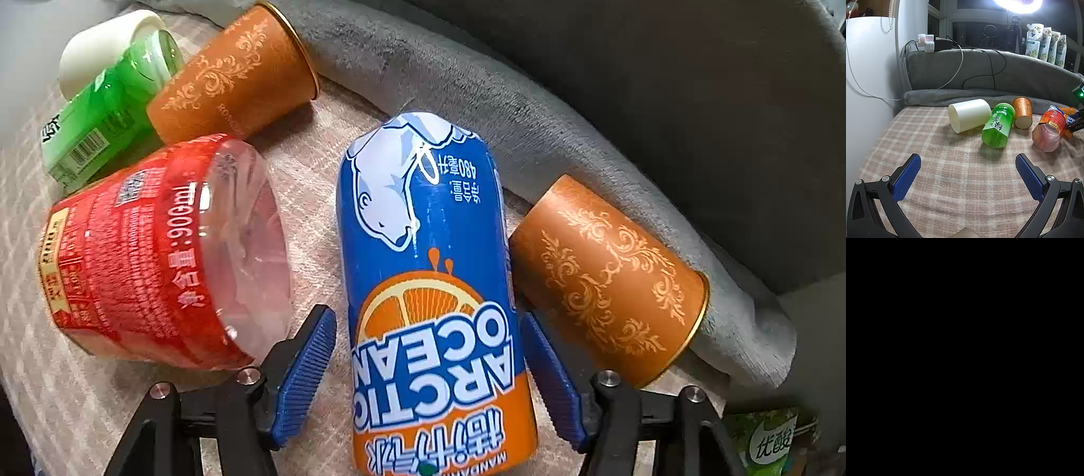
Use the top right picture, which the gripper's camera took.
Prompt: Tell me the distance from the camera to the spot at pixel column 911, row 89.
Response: The spot at pixel column 911, row 89 sits about 43.0 cm away.

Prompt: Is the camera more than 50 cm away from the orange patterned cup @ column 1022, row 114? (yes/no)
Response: No.

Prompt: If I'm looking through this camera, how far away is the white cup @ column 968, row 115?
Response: Roughly 25.7 cm.

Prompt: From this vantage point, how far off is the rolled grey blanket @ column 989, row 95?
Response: It's 38.3 cm away.

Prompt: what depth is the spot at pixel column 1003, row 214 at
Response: Roughly 12.5 cm.

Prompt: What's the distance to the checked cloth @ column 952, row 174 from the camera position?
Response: It's roughly 19.2 cm from the lens.

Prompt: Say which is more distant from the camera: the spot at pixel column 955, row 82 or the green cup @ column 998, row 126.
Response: I'd go with the spot at pixel column 955, row 82.

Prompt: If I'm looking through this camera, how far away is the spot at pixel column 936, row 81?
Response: It's about 40.4 cm away.

